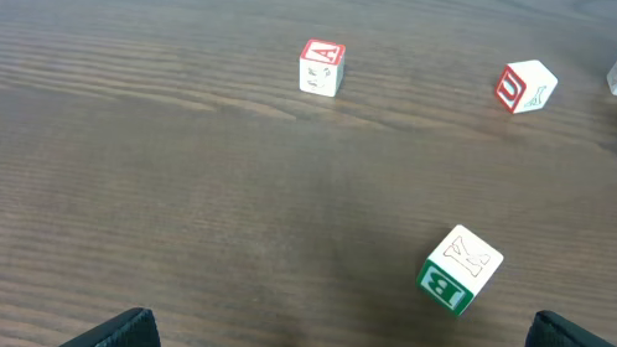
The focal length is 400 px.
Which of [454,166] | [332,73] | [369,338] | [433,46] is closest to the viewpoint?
[369,338]

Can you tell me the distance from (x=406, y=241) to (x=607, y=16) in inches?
16.19

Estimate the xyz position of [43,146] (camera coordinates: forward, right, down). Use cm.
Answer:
(28.6, -17.9, -1.8)

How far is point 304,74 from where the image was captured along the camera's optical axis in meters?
0.321

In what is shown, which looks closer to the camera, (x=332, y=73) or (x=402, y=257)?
(x=402, y=257)

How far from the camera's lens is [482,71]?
1.183 feet

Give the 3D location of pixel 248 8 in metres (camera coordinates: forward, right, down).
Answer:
(0.416, -0.059, -0.166)

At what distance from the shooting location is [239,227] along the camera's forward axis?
9.71 inches

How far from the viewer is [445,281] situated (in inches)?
7.90

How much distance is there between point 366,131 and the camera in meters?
0.303

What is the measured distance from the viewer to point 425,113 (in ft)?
1.048

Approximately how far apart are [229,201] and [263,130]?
0.067 m

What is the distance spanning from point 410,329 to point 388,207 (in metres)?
0.079

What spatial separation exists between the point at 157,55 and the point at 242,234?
0.659 feet

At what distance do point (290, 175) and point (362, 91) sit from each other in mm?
109

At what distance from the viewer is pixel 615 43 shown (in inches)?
15.79

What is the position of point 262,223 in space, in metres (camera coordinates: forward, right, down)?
(0.248, -0.028, 0.031)

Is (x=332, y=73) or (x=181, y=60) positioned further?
(x=181, y=60)

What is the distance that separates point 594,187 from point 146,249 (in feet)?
0.990

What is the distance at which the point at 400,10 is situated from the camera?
42.6 centimetres

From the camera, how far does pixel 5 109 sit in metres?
0.309

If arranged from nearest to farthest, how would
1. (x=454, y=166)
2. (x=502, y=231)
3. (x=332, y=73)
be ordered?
(x=502, y=231) < (x=454, y=166) < (x=332, y=73)

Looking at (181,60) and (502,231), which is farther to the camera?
(181,60)
